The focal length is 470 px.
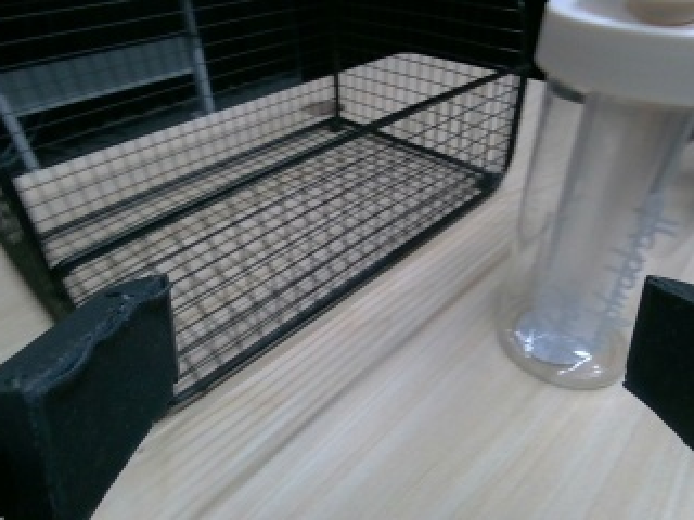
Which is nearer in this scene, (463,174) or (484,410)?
(484,410)

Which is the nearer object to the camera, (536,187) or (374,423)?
(536,187)

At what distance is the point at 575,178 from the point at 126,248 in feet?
0.972

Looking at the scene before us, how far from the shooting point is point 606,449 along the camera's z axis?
20.9 centimetres

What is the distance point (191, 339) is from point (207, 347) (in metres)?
0.013

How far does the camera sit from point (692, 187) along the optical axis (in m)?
0.156

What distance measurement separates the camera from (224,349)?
0.265 metres

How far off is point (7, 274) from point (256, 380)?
0.689ft

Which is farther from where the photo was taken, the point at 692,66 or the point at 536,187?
the point at 536,187

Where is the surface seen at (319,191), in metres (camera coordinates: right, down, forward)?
(-0.022, -0.057, 0.396)

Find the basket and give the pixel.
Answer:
(259, 237)

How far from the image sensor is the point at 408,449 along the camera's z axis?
215 millimetres

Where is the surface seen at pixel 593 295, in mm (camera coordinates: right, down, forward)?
(104, 15, 195)

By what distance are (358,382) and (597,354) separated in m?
0.118

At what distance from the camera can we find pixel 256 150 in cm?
45.3

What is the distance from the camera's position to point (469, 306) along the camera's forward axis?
0.942 ft

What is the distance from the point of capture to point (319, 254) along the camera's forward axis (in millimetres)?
331

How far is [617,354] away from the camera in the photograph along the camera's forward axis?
0.722 ft
